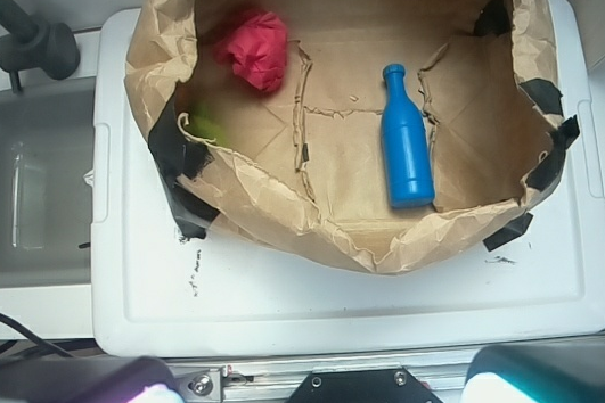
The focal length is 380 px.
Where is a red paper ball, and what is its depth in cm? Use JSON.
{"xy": [252, 47], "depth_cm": 25.9}
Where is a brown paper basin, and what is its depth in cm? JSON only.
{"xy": [343, 237], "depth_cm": 16.3}
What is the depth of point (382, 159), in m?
0.30
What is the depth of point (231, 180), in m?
0.17
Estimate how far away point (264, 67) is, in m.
0.27
